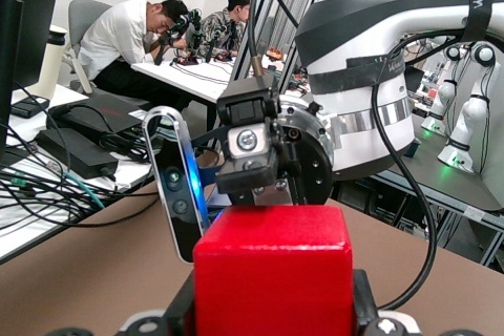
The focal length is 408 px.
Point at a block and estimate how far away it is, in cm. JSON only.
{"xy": [272, 301], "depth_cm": 11.8}
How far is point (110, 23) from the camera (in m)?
2.394
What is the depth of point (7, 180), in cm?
74.3
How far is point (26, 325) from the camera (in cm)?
51.8
